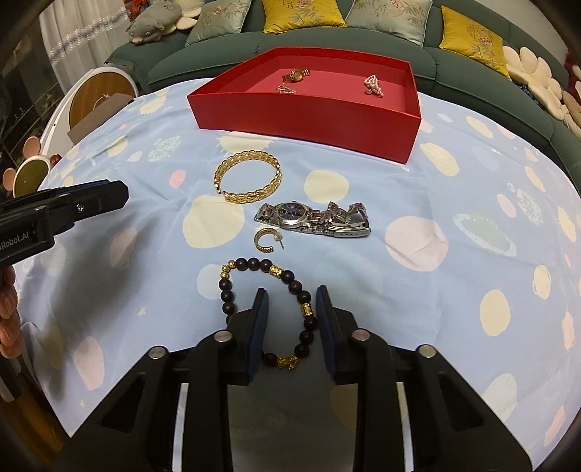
Question: Can you estimate how far the steel watch near (314, 219) is from the gold watch near (296, 74)? A rough figure will do. Write numbers in words.
Answer: Twenty-eight centimetres

Question: Estimate how far from the lens the gold watch near (296, 74) is. A rough figure will do. Write numbers in words.
Answer: Twenty-nine centimetres

Question: How far away does the steel watch near (314, 219) sit from the point where this was shot? A rough figure will do. Write numbers in words.
Answer: Fifteen centimetres

Question: Which one's nearer, the spot at (131, 305) or the spot at (138, 258)?
Answer: The spot at (131, 305)

Question: How far off is the spot at (191, 62) from whoever took this picture? A rough figure will do. Write numbers in words.
Answer: Seventy-five centimetres

Question: What distance is the spot at (316, 301) from the camera at? A rough figure will do. Write numbers in words.
Answer: Twelve centimetres

Question: Need depth of the spot at (121, 287) from the camera. A rough figure will do. Write numbers in words.
Answer: Fourteen centimetres

